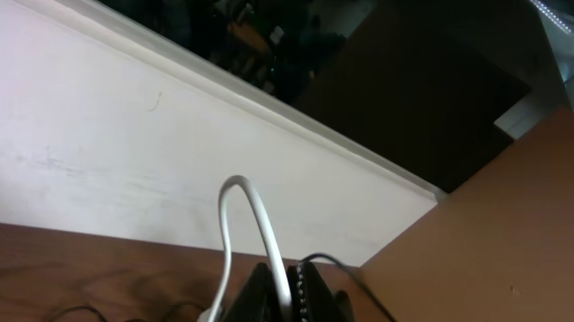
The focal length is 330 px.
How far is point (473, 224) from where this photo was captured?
0.93m

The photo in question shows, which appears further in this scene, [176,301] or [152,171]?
[176,301]

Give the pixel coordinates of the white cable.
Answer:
(253, 200)

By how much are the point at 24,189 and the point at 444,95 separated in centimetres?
89.0

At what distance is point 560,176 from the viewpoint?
81.5 cm

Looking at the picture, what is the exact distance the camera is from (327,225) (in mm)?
874

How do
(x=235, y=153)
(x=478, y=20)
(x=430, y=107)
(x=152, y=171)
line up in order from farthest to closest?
(x=430, y=107)
(x=478, y=20)
(x=235, y=153)
(x=152, y=171)

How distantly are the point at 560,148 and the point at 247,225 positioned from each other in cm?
81.4

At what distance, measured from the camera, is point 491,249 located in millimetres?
879

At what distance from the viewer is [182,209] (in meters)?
0.63

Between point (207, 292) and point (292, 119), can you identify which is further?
point (207, 292)

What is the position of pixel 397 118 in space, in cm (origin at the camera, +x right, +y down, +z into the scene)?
(27.5, -10.7, 81.9)

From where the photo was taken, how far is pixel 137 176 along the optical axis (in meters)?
0.54

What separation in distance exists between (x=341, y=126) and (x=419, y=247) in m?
0.52

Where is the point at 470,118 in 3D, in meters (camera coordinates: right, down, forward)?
(0.526, -0.123, 0.936)

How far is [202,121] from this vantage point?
513 mm

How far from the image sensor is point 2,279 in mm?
455

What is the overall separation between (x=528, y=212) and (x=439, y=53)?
1.582ft
